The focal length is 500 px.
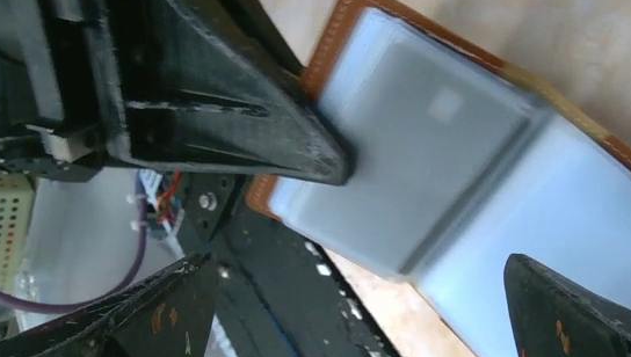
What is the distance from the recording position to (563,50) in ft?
0.64

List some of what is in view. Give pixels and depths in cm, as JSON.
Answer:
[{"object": "card holder", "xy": [528, 192], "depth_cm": 16.2}]

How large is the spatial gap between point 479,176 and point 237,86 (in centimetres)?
9.0

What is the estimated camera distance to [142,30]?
17.6 centimetres

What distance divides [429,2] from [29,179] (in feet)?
2.38

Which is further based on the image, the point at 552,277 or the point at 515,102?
the point at 515,102

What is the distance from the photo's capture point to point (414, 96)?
164 mm

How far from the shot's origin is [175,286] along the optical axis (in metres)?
0.12

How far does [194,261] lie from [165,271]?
1.0 cm

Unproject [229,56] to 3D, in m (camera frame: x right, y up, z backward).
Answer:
(-0.027, 0.039, -0.167)

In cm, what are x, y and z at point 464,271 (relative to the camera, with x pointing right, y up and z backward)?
(5.7, -3.6, -18.7)

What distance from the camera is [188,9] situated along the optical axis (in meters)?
0.16

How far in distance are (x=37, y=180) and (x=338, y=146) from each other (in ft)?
2.37

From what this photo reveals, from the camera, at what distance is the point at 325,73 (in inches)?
6.74

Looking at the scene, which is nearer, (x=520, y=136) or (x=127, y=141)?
(x=520, y=136)

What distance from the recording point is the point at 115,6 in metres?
0.17

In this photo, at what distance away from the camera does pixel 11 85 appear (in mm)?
324

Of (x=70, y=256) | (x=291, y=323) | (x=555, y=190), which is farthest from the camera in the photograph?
(x=70, y=256)
